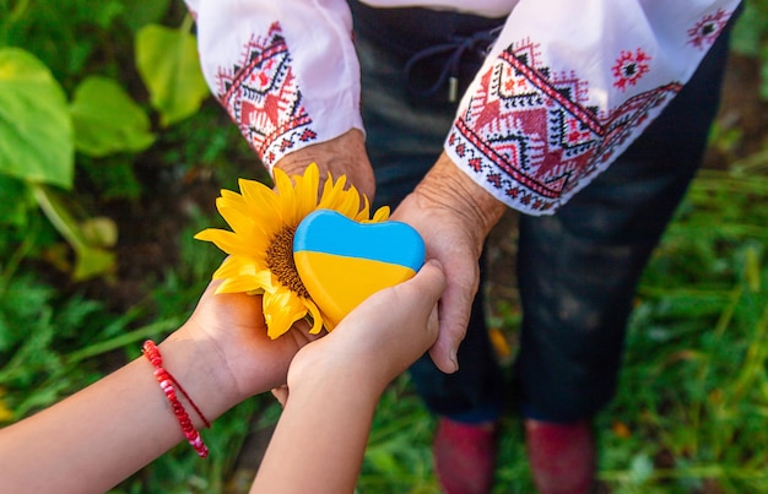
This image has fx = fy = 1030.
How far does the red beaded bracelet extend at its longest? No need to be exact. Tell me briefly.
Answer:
Judging from the image, the red beaded bracelet is about 62 mm long.
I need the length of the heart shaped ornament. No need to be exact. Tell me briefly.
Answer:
The longest measurement of the heart shaped ornament is around 63 mm.
